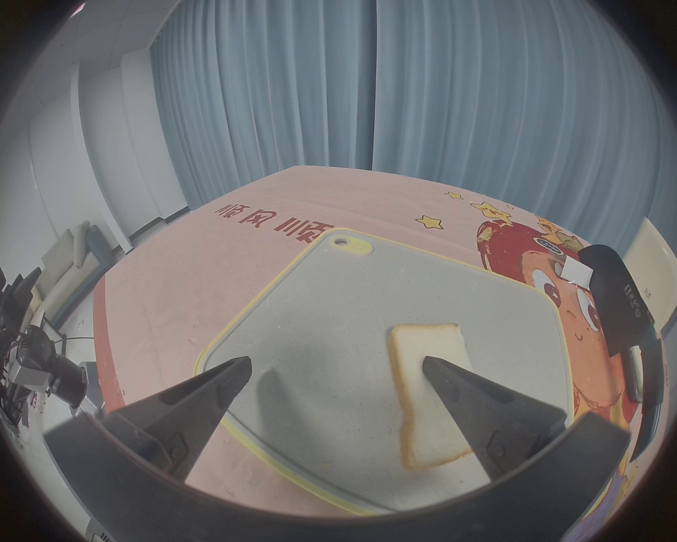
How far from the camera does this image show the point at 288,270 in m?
0.16

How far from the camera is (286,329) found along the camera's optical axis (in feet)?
0.38

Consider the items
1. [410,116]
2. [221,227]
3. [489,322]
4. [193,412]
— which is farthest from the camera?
[410,116]

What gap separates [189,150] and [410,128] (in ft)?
7.72

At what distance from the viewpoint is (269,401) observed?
8.3cm

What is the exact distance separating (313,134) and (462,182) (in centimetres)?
83.5

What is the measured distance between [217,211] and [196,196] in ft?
8.68

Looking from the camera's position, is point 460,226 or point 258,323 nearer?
point 258,323

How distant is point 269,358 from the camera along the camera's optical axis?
0.331 feet

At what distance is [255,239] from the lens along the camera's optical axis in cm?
20.5

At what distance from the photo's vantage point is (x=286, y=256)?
17.8 centimetres

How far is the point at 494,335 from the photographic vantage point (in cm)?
10.1

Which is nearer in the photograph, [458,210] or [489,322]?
[489,322]

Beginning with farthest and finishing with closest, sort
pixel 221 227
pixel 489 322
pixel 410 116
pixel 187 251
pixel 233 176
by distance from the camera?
pixel 233 176
pixel 410 116
pixel 221 227
pixel 187 251
pixel 489 322

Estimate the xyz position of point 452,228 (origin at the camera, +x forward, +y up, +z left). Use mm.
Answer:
(211, 55, -148)

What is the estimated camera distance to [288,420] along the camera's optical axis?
7.5 cm

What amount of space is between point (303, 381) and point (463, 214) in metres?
0.30

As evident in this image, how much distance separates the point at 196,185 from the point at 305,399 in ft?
9.12

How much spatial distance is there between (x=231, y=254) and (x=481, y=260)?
27.3 centimetres

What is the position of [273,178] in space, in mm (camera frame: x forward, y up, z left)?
(422, 238, 166)

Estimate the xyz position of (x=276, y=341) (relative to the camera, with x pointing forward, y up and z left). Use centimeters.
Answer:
(11.0, -4.5, 3.9)

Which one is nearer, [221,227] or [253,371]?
[253,371]

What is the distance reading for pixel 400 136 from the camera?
70.8cm
